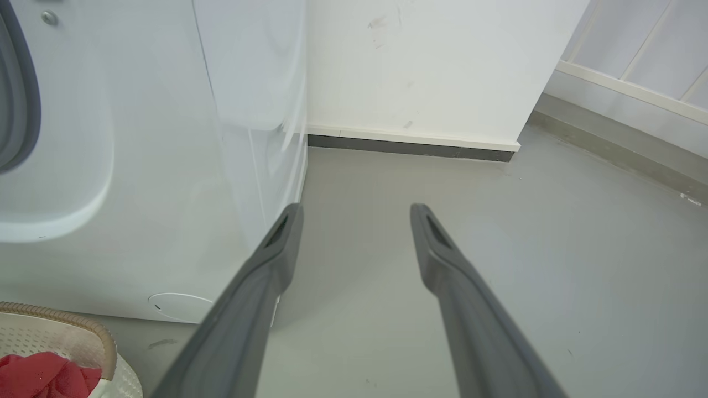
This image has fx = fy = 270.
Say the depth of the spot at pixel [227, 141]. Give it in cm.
21.0
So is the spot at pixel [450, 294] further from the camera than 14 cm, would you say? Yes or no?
no
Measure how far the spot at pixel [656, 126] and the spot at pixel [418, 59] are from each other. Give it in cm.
116.6
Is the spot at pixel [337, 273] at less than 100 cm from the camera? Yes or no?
yes
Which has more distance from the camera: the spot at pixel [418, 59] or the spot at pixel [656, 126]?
spot at pixel [656, 126]
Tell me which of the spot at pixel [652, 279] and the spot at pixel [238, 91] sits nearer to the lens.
spot at pixel [238, 91]
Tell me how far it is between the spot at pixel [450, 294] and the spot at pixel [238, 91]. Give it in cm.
22.6
